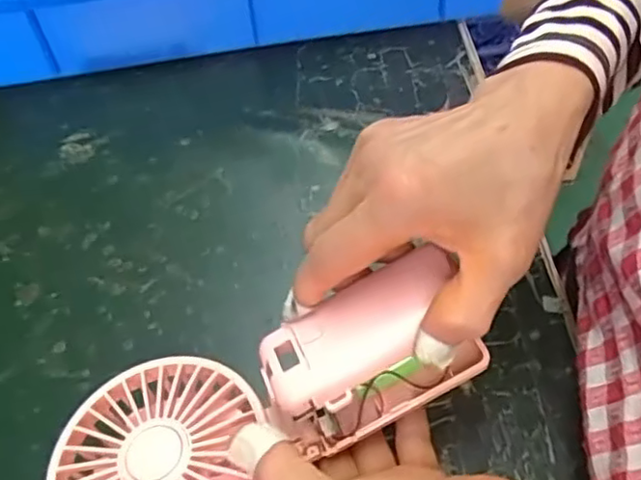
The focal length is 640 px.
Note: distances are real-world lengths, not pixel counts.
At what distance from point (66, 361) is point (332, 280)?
164 millimetres

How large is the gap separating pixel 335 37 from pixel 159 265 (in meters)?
0.241

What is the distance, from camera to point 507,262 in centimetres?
23.4

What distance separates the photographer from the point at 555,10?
0.953ft

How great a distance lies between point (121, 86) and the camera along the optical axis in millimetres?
480

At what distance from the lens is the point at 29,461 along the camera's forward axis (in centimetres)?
30.8

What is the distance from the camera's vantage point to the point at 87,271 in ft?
1.231

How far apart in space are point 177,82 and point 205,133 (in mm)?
66

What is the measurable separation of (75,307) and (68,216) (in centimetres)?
7.4

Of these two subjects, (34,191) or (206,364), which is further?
(34,191)

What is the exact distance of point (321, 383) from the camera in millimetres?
255

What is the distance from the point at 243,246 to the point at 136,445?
0.481 feet

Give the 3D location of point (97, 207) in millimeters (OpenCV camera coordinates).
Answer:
(-139, -21, 411)

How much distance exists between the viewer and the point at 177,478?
252mm

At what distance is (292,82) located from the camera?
47.5 centimetres

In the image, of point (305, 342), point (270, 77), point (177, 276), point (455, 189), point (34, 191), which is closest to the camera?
point (455, 189)

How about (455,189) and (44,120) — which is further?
(44,120)

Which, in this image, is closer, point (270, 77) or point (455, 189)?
point (455, 189)

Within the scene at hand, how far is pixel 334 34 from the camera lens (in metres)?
0.502

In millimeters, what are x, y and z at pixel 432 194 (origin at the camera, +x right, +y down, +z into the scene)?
(41, -17, 230)

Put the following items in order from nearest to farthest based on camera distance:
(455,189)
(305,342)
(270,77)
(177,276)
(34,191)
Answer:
1. (455,189)
2. (305,342)
3. (177,276)
4. (34,191)
5. (270,77)

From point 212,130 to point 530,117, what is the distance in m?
0.256

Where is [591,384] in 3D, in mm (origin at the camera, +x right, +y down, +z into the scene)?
(108, 57, 250)
